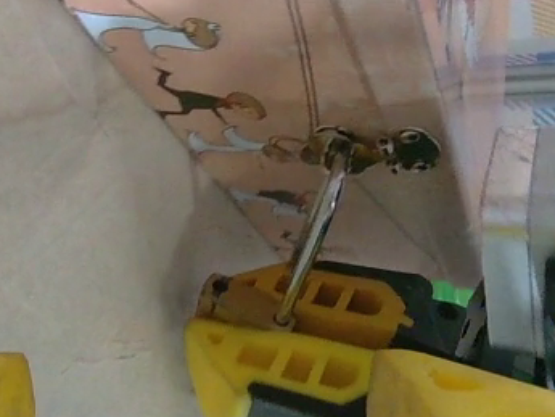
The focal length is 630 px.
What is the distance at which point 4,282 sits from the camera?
0.14m

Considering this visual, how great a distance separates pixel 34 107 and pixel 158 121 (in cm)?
5.3

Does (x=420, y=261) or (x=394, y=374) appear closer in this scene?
(x=394, y=374)

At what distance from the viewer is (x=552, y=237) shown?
0.13 metres

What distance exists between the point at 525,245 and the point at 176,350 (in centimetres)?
12.1

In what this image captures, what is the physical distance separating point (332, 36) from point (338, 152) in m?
0.04

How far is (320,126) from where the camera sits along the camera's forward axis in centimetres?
17.9

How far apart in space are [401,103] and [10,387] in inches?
4.55

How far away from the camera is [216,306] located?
20.2cm

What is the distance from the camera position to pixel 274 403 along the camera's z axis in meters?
0.17

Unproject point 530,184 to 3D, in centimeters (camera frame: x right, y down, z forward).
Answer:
(5.1, -0.5, 13.6)

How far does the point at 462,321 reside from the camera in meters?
0.19

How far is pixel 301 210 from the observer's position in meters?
0.23

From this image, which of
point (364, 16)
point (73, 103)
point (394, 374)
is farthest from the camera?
point (73, 103)

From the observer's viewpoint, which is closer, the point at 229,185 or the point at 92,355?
the point at 92,355

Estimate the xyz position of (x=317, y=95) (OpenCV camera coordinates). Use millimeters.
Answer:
(10, -30, 166)

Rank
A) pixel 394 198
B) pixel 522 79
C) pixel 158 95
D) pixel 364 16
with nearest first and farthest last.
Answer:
pixel 364 16, pixel 158 95, pixel 394 198, pixel 522 79

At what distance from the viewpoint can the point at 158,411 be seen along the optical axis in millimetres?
203

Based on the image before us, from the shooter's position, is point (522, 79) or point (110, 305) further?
point (522, 79)

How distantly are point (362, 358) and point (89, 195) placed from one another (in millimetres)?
86

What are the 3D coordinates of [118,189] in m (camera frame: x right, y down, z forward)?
(-0.046, -0.005, 0.178)

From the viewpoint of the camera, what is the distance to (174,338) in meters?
0.21

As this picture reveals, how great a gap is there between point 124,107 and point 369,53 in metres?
0.07
